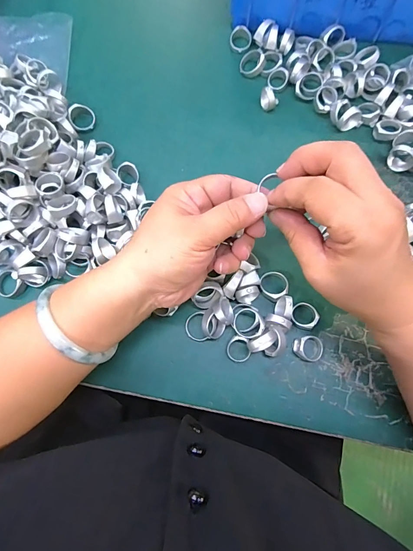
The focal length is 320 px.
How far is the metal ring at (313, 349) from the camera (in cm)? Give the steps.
Endpoints: (292, 349), (323, 349)
Actual size ≈ 2.7 cm
Size in pixels = 323 - 292 = 31 px
Depth = focal length * actual size / size in pixels = 320 * 2.7 / 31 = 27.9 cm
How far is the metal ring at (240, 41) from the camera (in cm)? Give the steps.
Endpoints: (240, 25), (240, 53)
Actual size ≈ 3.1 cm
Size in pixels = 53 - 25 = 28 px
Depth = focal length * actual size / size in pixels = 320 * 3.1 / 28 = 35.4 cm
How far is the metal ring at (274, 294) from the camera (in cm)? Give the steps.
Endpoints: (274, 271), (274, 301)
Actual size ≈ 2.7 cm
Size in pixels = 301 - 271 = 30 px
Depth = focal length * actual size / size in pixels = 320 * 2.7 / 30 = 28.8 cm
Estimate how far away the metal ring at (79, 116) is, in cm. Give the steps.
Endpoints: (81, 104), (81, 133)
Actual size ≈ 3.0 cm
Size in pixels = 133 - 104 = 29 px
Depth = focal length * actual size / size in pixels = 320 * 3.0 / 29 = 33.1 cm
